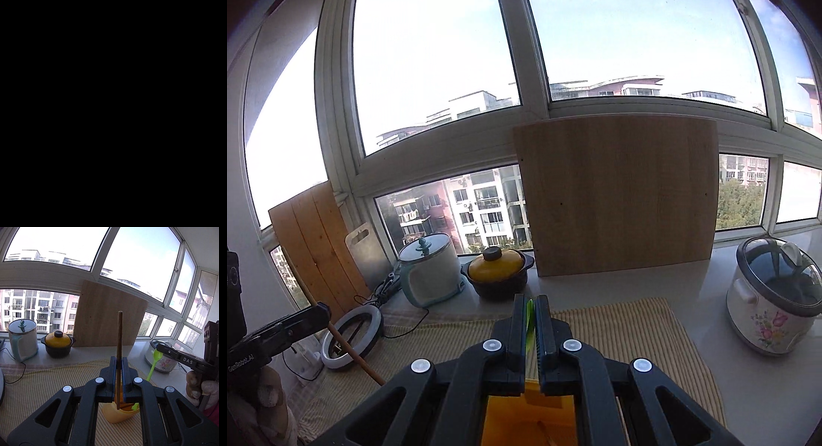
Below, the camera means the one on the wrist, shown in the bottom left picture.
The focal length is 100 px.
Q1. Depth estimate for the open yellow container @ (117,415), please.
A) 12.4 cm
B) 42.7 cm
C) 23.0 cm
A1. C)

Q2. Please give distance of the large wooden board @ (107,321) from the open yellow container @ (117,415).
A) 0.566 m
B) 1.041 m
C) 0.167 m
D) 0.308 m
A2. A)

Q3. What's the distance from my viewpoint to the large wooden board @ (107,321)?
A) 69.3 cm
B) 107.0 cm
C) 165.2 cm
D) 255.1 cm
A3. A)

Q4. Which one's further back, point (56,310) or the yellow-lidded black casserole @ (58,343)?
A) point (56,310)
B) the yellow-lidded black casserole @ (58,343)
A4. A)

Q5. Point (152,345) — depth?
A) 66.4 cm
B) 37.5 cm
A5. A)

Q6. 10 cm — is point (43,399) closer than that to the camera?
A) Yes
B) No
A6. B)

